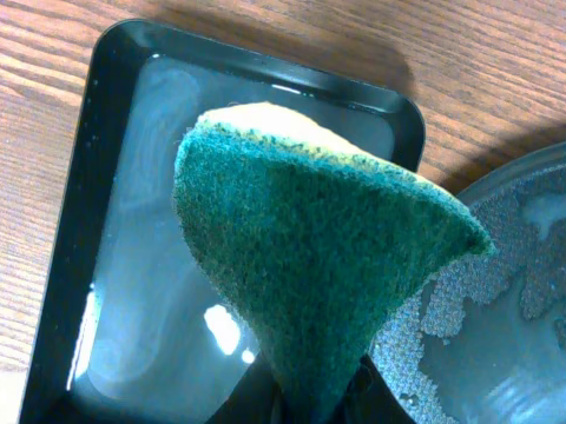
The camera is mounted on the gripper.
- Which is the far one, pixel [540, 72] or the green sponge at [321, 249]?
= pixel [540, 72]
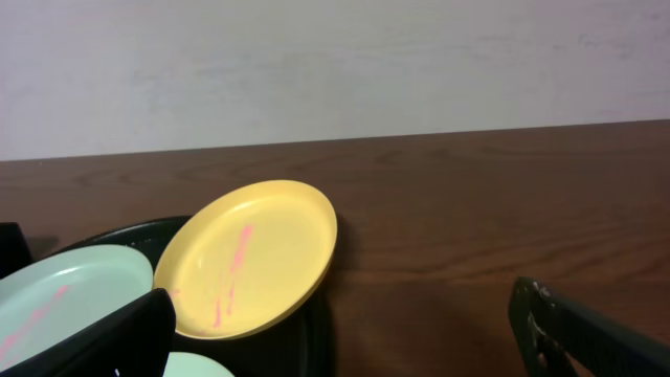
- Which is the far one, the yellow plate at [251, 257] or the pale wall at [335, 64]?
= pale wall
